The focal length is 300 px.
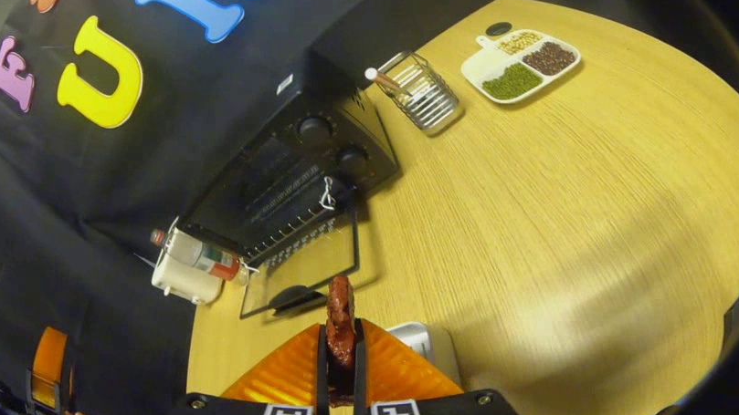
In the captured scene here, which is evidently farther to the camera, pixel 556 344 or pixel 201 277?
pixel 201 277

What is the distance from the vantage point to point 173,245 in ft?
1.505

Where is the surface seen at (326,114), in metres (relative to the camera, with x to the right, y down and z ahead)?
(-0.047, -0.119, 0.315)

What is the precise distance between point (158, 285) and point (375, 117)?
0.653 meters

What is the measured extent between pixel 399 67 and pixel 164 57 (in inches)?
21.75

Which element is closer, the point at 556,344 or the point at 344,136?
the point at 556,344

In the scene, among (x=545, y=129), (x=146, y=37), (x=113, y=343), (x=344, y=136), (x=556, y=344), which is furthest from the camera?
(x=113, y=343)

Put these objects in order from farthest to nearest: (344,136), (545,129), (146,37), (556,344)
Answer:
(146,37) > (344,136) > (545,129) > (556,344)

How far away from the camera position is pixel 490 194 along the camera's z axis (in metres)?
0.289

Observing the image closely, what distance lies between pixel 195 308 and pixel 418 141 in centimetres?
113.2

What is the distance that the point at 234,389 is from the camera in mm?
71

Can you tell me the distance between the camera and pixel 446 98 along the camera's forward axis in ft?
1.200

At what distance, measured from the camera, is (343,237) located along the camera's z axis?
0.395m

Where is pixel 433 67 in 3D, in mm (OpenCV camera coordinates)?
(127, -295, 485)

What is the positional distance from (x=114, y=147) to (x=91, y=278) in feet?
2.100

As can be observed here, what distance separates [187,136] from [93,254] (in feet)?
2.183

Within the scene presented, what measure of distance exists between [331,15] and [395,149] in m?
0.372

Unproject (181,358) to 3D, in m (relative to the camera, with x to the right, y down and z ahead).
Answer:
(-0.779, 0.755, 0.910)

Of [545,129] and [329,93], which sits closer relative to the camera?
[545,129]

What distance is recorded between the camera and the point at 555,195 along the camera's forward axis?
0.235m

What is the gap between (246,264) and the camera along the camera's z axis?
18.87 inches

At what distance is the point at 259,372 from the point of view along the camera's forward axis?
0.084 meters

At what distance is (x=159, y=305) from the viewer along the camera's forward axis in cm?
90.5
